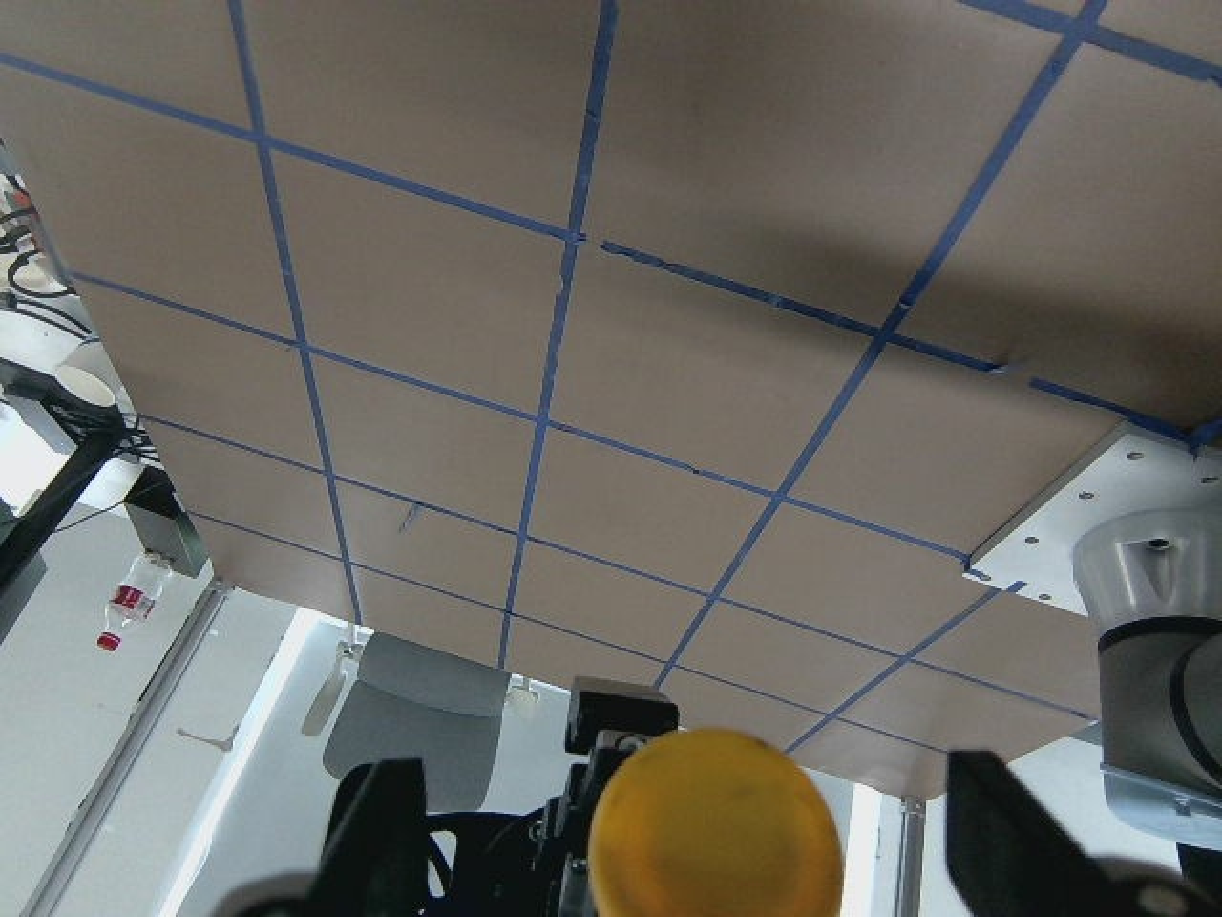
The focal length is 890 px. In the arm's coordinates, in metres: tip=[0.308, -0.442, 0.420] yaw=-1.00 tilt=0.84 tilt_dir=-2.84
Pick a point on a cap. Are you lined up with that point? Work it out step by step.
Cap: pixel (716, 824)
Spot straight below the gripper: (684, 761)
Error right in the image ≈ 0.008 m
Error up in the image ≈ 0.000 m
Image right, in the arm's axes = (cos(yaw), sin(yaw)) = (cos(-1.00), sin(-1.00)) = (0.540, -0.841)
Image up, in the arm's axes = (-sin(yaw), cos(yaw)) = (0.841, 0.540)
Move = error right × image right + error up × image up = 0.008 × (0.540, -0.841) + 0.000 × (0.841, 0.540) = (0.004, -0.007) m
New position = tip + move = (0.308, -0.442) + (0.004, -0.007) = (0.312, -0.449) m
Distance to move = √(0.004² + (-0.007)²) = 0.008 m
Lined up (within 0.02 m)? 0.008 < 0.02, so yes
